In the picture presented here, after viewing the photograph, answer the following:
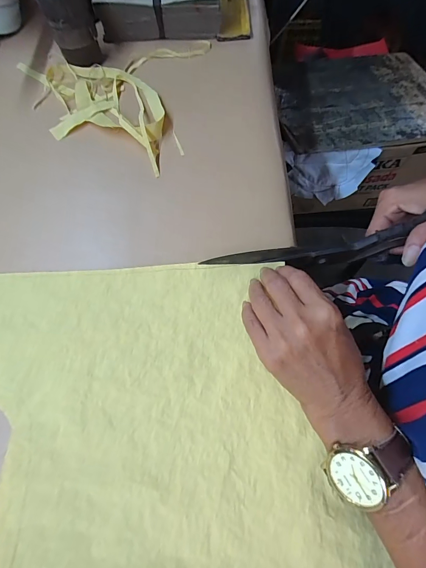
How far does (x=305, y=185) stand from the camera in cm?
58.5

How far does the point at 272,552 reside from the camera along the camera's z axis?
0.24 meters

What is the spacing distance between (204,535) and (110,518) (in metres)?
0.07

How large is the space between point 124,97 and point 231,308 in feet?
0.98

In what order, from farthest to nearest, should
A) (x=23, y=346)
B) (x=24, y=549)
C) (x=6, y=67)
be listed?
(x=6, y=67) > (x=23, y=346) > (x=24, y=549)

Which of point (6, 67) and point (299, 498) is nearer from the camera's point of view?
point (299, 498)

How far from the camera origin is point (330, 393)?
0.23m

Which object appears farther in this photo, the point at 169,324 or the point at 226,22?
the point at 226,22

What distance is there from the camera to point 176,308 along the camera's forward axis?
0.29 m

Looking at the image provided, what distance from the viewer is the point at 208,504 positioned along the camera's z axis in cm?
24.5

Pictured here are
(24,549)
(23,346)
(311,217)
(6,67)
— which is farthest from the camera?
(311,217)

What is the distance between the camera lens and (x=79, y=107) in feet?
1.19

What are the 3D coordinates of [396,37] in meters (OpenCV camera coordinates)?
(0.798, -1.074, 1.249)

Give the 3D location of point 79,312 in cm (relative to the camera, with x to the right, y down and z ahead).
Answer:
(-12.0, 2.3, 29.2)

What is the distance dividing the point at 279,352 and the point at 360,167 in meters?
0.48

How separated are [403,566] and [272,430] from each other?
0.10 m

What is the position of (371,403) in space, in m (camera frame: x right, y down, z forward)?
(0.109, 0.080, 0.227)

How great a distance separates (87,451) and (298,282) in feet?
0.67

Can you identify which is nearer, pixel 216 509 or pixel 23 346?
pixel 216 509

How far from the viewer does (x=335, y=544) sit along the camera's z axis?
0.779 feet

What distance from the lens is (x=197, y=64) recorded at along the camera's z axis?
0.39 metres

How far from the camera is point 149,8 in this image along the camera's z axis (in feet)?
1.18

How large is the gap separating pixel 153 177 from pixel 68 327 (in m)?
0.18
